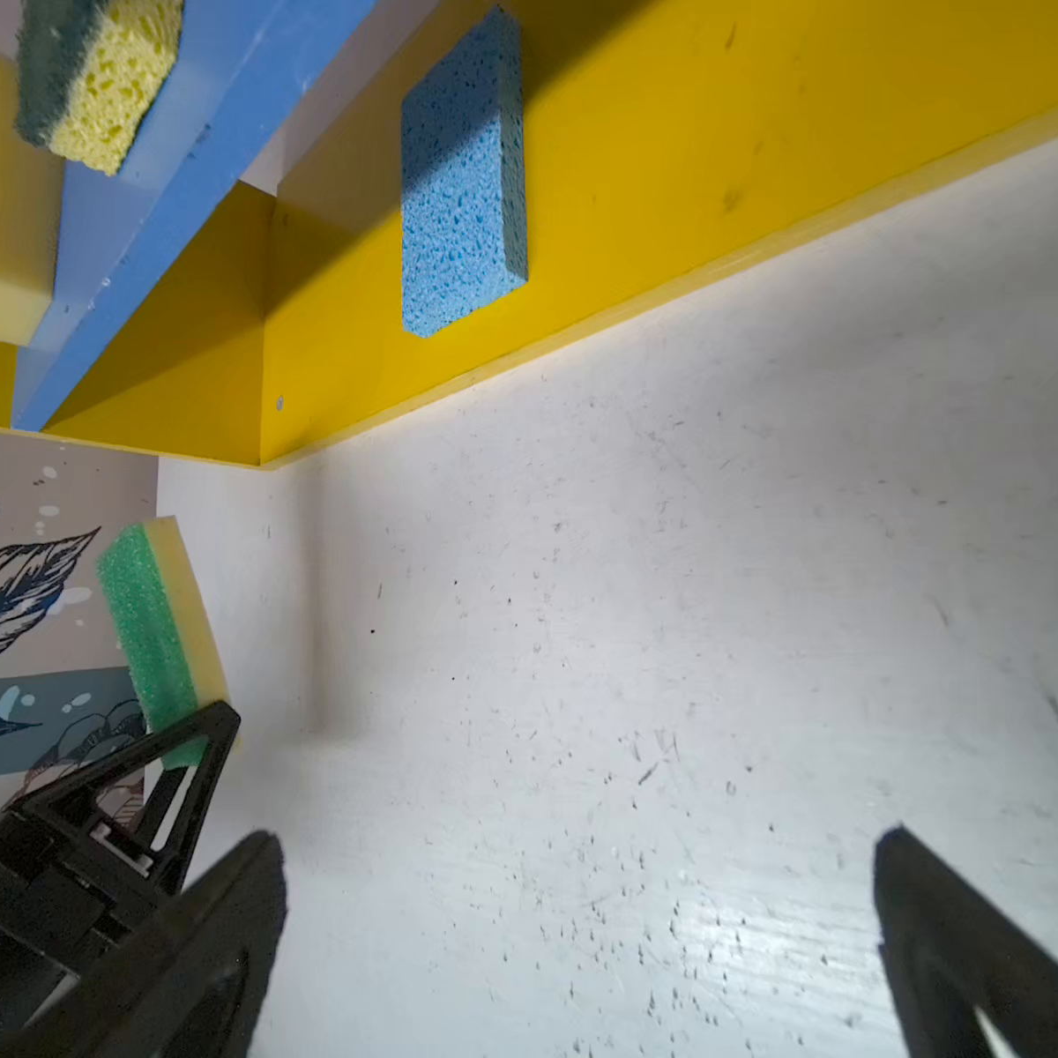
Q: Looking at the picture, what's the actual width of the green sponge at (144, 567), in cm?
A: 4.4 cm
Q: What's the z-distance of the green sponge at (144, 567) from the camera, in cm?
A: 28.8 cm
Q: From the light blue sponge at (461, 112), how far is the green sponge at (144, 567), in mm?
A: 251 mm
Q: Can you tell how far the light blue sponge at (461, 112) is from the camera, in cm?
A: 27.2 cm
